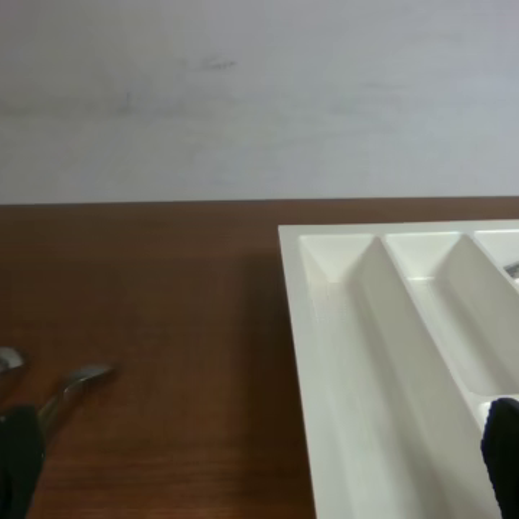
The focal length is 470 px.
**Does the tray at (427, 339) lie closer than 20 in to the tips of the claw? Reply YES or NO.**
YES

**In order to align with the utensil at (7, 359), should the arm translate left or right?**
left

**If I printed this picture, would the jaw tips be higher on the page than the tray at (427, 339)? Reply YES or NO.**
NO

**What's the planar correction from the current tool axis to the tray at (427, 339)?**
right 10.7 cm, then down 11.1 cm

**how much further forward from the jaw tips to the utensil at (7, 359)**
21.3 cm

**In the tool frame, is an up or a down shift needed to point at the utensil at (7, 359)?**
down

